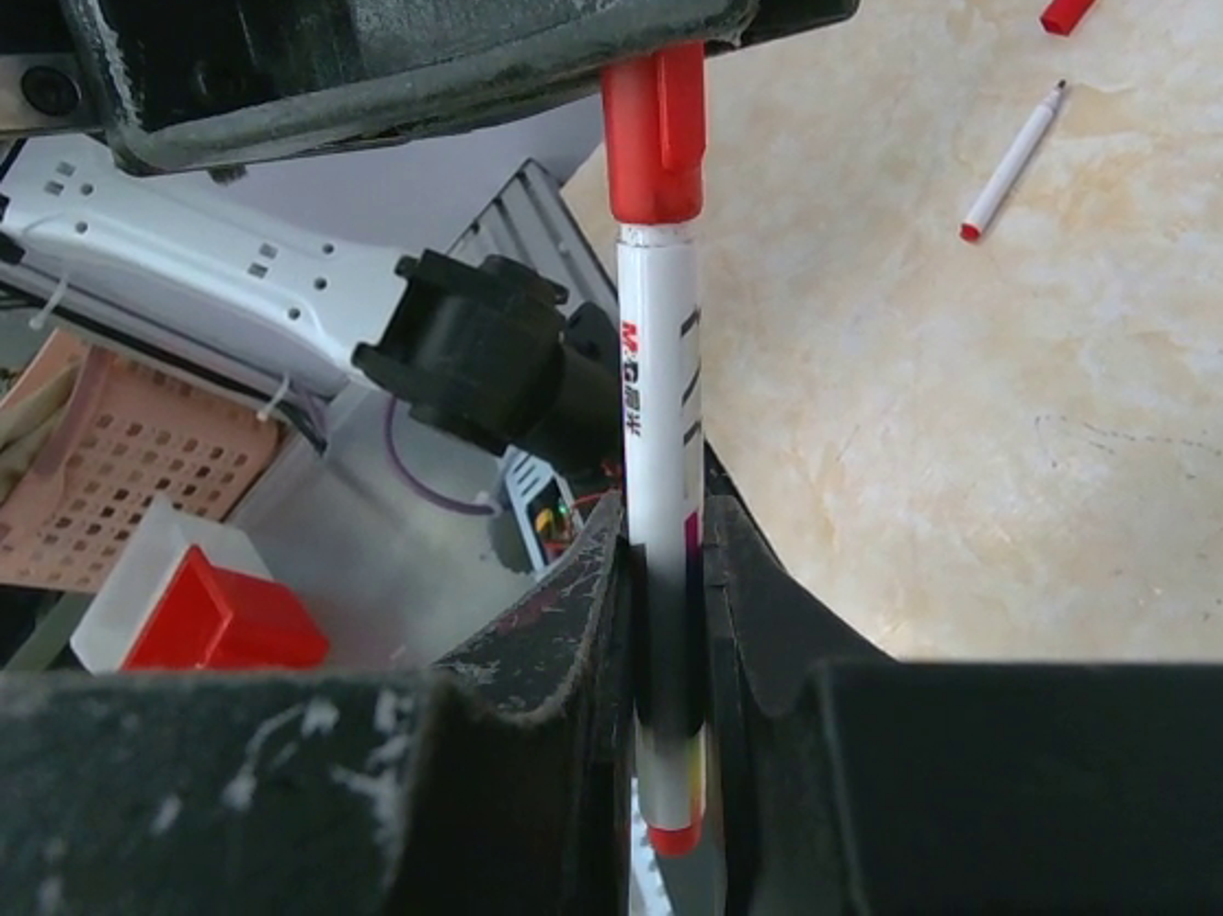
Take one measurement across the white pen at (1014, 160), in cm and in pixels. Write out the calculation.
Actual span ≈ 9.0 cm
Edge pixels: (965, 240), (1064, 79)
Span in pixels = sqrt((1064 - 965)^2 + (240 - 79)^2) = 189 px
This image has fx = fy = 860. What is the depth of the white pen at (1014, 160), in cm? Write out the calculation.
Depth = focal length * actual span / span in pixels = 860 * 9.0 / 189 = 41.0 cm
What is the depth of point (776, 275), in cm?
47.7
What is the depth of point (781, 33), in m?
0.094
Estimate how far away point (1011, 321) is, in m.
0.373
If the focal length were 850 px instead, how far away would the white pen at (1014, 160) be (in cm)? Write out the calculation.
Depth = focal length * actual span / span in pixels = 850 * 9.0 / 189 = 40.5 cm
